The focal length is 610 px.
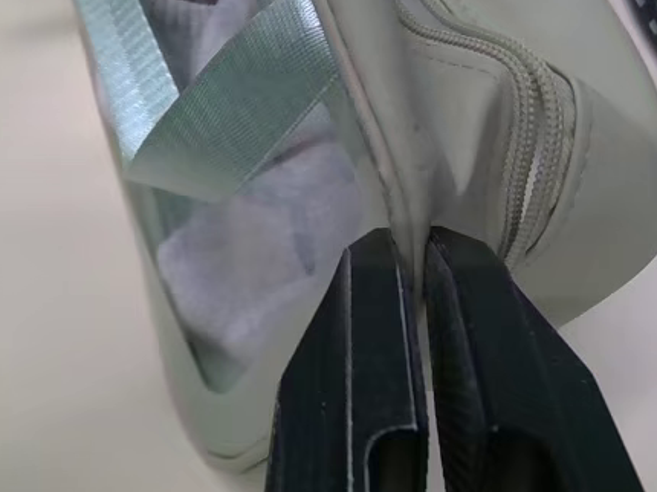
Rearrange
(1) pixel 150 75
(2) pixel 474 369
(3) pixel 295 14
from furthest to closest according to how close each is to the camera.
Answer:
(1) pixel 150 75 > (3) pixel 295 14 > (2) pixel 474 369

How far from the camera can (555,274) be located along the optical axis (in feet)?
0.38

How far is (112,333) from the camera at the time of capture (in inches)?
8.13

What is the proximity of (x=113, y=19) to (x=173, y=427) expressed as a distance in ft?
0.43

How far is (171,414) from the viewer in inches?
7.83

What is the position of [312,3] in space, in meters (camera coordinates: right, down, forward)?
(-0.003, -0.041, 0.100)

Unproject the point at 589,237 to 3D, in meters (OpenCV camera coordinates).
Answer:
(0.050, -0.002, 0.114)

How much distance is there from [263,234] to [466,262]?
0.411 feet

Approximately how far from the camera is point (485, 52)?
106 millimetres

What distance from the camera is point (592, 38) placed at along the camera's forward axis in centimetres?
13.0

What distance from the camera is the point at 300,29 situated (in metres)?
0.10

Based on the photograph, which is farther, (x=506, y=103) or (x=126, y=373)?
(x=126, y=373)

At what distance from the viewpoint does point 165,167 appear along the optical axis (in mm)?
137

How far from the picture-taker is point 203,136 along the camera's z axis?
124mm

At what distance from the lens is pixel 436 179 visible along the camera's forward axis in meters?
0.10

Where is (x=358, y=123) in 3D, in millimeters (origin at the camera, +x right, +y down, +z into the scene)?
(5, -20, 99)

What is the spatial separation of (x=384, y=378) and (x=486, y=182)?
5.2cm

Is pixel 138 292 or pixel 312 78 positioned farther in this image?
pixel 138 292

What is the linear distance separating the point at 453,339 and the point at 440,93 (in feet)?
0.17

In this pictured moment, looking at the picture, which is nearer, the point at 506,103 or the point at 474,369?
the point at 474,369

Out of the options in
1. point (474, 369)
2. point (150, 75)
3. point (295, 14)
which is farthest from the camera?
point (150, 75)

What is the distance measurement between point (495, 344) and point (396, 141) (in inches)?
1.57
